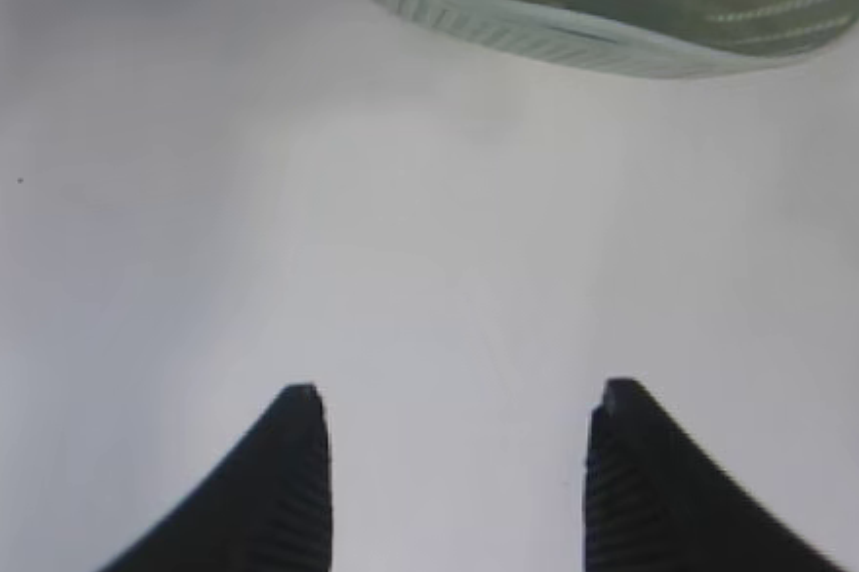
from the fingertips, is the spot @ column 617, row 30 under 2.7in away
(Y/N)

N.

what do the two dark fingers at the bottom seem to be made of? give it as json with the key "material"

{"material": "rubber or plastic"}

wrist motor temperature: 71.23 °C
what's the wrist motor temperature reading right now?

the wrist motor is at 71.23 °C.

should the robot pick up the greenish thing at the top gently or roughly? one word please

gently

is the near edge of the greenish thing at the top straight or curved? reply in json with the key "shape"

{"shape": "curved"}

